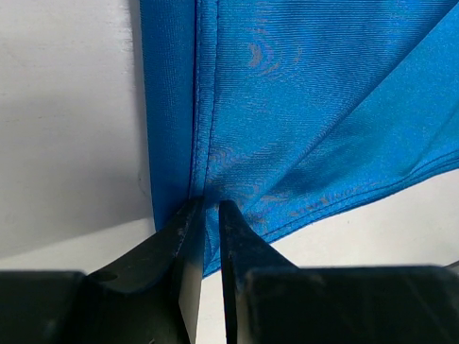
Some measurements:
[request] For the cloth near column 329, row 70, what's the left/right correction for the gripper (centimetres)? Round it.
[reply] right 5 centimetres
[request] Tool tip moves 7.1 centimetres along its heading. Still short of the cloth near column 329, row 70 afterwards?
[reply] no
